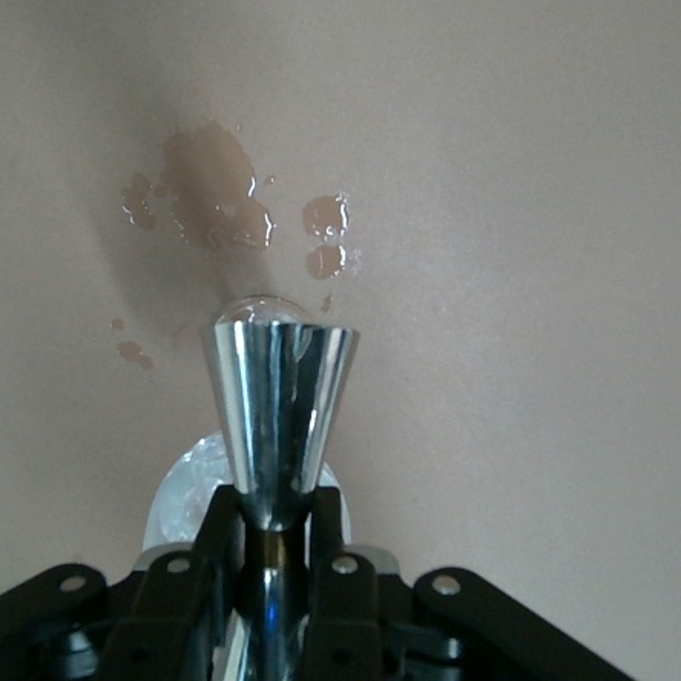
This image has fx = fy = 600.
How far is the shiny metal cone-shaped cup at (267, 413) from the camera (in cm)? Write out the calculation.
Physical size ≈ 5.1 cm
Opposite edges: (250, 526), (282, 322)
Apparent size = √((282 − 250)² + (526 − 322)²) = 206 px
Depth = focal length × physical size / apparent size = 600 × 5.1 / 206 = 14.9 cm
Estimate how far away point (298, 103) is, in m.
0.291
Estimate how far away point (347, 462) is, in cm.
39.2
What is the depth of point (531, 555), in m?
0.436
